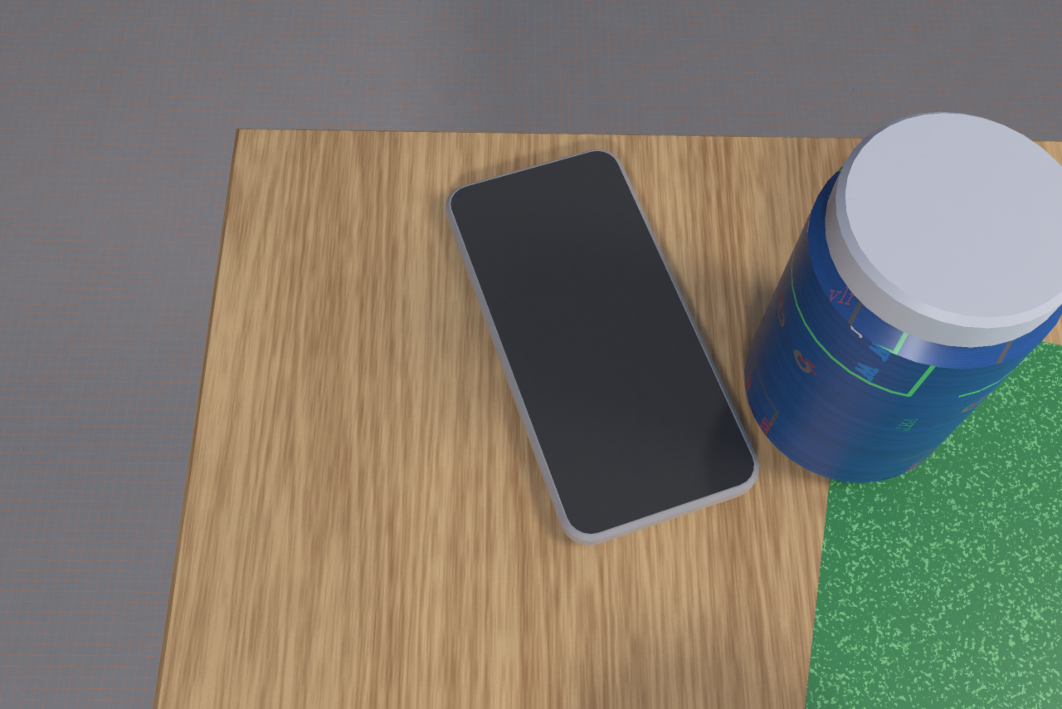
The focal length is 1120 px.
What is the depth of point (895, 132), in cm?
30.2
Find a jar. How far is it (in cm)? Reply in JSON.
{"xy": [908, 295], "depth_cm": 28.1}
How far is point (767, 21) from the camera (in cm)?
133.6
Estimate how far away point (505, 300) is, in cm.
40.2
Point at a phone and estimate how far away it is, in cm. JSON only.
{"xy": [598, 348], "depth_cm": 39.5}
